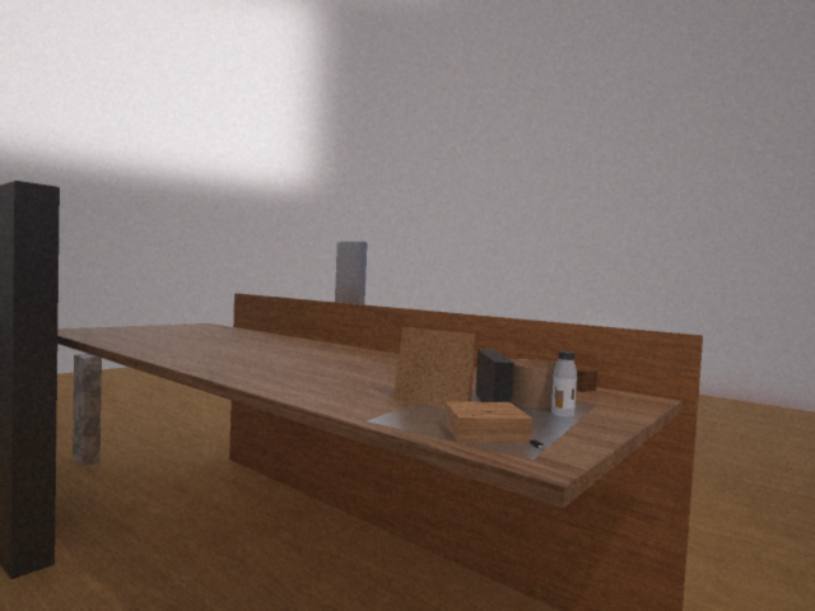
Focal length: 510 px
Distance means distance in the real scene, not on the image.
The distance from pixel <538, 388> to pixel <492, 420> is 25.9 centimeters.
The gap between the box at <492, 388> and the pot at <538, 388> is 1.8 centimeters.
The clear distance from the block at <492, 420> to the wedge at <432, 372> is 8.3 centimeters.
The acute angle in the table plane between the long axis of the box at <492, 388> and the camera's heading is 3°.
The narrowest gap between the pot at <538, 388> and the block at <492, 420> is 13.5 centimeters.
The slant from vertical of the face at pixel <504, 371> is 0°.
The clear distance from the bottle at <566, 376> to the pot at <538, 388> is 0.9 centimeters.
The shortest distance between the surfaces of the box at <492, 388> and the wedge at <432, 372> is 3.1 centimeters.
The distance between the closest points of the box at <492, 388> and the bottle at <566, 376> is 8.7 centimeters.
